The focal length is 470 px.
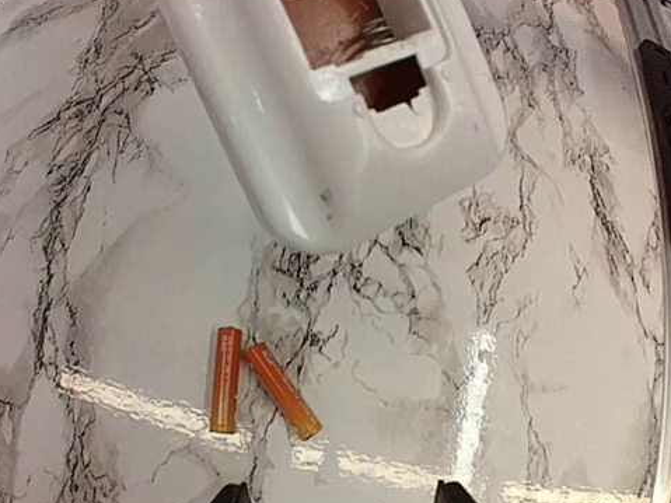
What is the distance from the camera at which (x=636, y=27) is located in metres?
0.332

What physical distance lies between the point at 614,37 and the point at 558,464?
1.081ft

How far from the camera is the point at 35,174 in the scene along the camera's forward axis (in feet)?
0.685

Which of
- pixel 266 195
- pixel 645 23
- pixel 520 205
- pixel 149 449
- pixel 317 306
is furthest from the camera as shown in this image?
pixel 645 23

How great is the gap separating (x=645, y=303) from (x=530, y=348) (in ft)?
0.282

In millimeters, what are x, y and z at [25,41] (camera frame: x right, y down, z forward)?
(-200, -136, 240)

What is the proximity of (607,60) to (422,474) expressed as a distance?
318mm

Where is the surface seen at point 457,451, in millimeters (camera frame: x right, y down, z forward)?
(53, 86, 187)

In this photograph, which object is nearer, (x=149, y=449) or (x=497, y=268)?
(x=149, y=449)

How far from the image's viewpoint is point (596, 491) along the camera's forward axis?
18.6 cm

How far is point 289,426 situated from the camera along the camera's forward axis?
0.183 meters

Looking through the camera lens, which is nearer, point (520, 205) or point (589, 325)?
point (589, 325)

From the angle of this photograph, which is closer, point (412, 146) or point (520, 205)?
point (412, 146)

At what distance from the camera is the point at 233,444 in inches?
7.00

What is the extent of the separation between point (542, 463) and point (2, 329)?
0.844 feet

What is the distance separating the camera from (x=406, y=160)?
0.069 metres

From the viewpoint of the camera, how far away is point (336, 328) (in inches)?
7.93

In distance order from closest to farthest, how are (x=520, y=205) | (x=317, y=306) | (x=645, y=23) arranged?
(x=317, y=306), (x=520, y=205), (x=645, y=23)

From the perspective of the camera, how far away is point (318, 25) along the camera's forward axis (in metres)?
0.069

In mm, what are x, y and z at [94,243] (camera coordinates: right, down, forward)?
(-112, -4, 200)

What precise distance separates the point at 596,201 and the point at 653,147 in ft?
0.282

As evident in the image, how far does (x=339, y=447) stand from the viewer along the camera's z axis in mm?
183

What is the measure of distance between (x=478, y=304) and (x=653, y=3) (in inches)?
15.80
